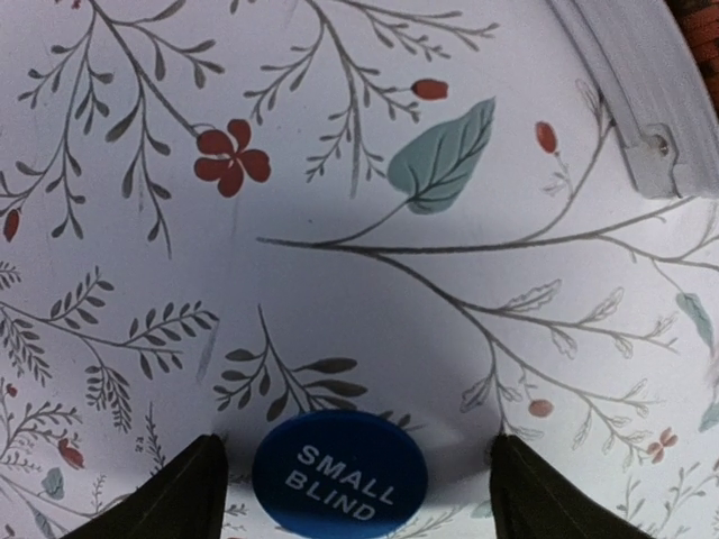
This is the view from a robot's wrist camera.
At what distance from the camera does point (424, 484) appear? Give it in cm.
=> About 9.4 cm
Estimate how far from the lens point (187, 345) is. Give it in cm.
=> About 9.1 cm
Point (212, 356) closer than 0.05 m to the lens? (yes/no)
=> No
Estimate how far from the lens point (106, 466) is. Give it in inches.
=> About 3.8 in
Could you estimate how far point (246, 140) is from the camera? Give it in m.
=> About 0.084 m
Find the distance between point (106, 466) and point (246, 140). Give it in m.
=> About 0.114 m
